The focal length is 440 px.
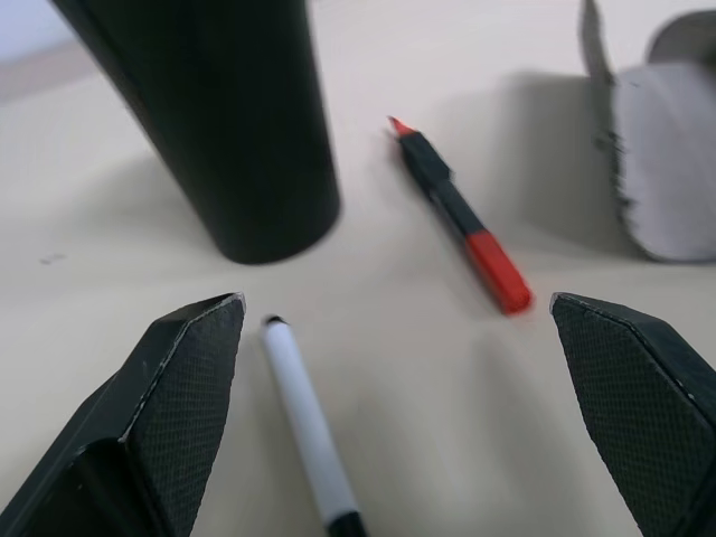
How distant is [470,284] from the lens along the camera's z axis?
0.149m

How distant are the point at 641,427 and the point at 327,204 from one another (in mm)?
139

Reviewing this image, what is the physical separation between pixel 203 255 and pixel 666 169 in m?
0.184

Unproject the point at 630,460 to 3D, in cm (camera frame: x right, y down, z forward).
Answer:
(4.4, 3.1, 7.2)

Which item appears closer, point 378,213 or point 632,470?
point 632,470

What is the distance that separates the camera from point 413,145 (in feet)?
0.669

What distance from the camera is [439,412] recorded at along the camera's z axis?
0.387ft

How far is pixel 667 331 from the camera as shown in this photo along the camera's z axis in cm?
7.2

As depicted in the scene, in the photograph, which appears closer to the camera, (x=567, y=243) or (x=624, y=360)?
(x=624, y=360)

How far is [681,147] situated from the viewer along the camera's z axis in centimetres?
17.3

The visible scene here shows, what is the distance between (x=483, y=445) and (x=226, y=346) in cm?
6.7

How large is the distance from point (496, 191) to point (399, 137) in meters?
0.059

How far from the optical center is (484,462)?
0.347ft

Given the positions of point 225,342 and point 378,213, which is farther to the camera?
point 378,213

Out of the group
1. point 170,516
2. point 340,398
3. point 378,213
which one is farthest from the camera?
point 378,213

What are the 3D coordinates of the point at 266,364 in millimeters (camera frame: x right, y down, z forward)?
(-29, 29, 138)

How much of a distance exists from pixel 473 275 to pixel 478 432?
0.057 meters

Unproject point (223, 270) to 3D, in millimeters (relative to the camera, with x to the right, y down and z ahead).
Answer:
(-54, 0, 175)

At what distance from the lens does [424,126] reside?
0.733 ft

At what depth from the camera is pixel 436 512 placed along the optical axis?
102 mm

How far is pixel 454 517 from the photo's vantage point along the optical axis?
0.100 metres

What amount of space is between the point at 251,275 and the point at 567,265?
113 millimetres

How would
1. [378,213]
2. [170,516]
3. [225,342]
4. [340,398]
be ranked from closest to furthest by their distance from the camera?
[170,516] < [225,342] < [340,398] < [378,213]
